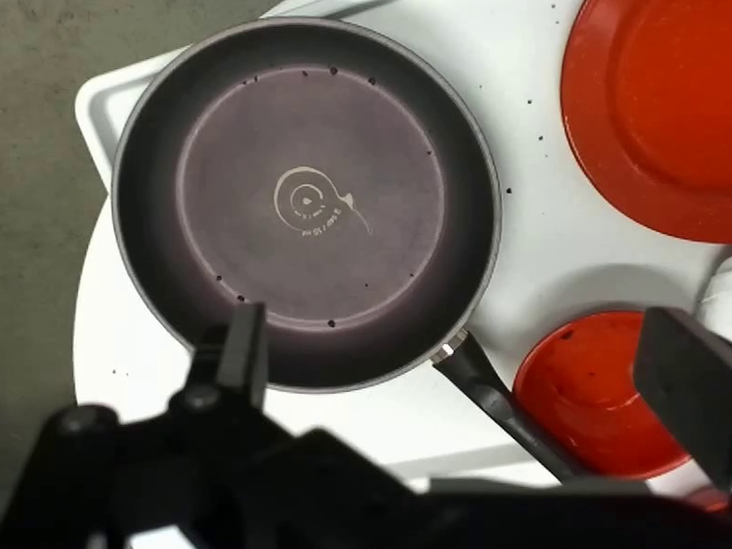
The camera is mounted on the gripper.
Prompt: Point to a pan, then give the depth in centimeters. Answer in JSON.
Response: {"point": [311, 198], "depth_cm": 58.7}

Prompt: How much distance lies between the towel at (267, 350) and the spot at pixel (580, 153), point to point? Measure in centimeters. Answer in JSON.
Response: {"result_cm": null}

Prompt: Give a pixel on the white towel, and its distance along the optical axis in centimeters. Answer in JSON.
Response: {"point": null, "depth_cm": null}

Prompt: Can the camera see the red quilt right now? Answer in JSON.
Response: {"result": false}

